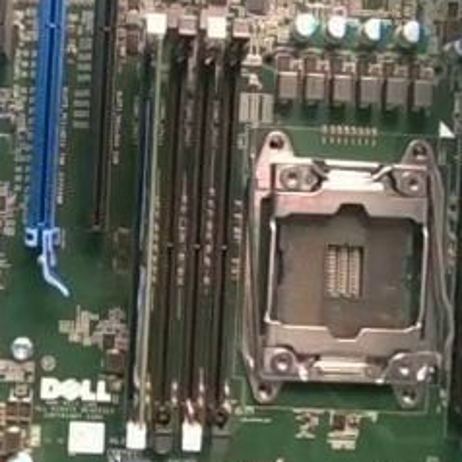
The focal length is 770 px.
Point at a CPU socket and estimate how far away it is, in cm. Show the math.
Location: (336, 253)
Edge pixels: (339, 383), (345, 162)
Apparent span = sqrt((345 - 339)^2 + (383 - 162)^2) = 221 px
Actual span ≈ 8.4 cm
Depth = focal length * actual span / apparent span = 770 * 8.4 / 221 = 29.3 cm
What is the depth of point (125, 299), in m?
0.293
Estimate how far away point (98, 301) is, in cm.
29.3
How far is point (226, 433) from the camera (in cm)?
27.7
